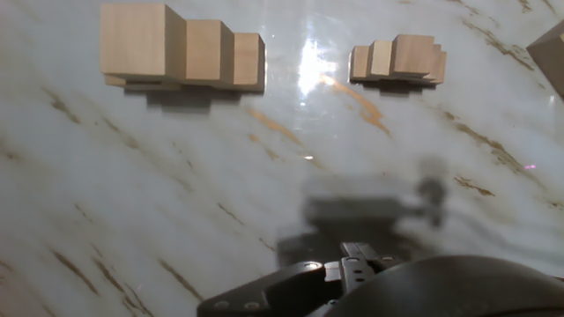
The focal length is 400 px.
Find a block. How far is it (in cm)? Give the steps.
Position in the image: (142, 26)
Opposite edges: (100, 42), (185, 42)
Apparent size = 185 - 100 = 85 px
True size: about 6.3 cm
Depth = focal length * true size / apparent size = 400 * 6.3 / 85 = 29.6 cm
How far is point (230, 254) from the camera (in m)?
0.445
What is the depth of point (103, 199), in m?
0.447
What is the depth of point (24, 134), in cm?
44.5
